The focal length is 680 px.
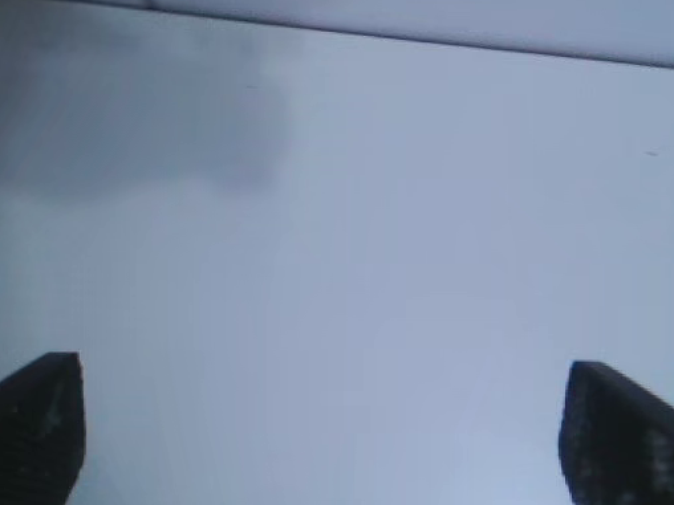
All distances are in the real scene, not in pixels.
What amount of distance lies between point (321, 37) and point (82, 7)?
0.348 feet

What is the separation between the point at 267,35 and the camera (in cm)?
30.1

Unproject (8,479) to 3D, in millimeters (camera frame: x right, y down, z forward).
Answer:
(-45, 31, 95)

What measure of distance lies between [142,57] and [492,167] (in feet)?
0.535

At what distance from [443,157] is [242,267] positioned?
102 millimetres

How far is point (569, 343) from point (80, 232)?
0.218 metres

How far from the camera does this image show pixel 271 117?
300 millimetres

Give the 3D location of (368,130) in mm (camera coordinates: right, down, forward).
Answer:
(14, -55, 302)

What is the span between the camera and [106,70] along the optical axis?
0.296m

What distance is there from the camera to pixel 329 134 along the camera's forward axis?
301 mm

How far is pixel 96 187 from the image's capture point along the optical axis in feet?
0.964

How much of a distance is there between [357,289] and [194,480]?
0.349ft

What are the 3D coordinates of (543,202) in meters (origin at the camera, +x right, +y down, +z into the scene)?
(0.092, -0.023, 0.304)

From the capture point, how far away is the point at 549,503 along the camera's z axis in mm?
298

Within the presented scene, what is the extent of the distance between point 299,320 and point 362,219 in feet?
0.172

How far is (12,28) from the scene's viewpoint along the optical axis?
293 mm

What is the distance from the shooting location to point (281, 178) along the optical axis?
0.299 metres

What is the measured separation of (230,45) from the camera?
0.986 feet
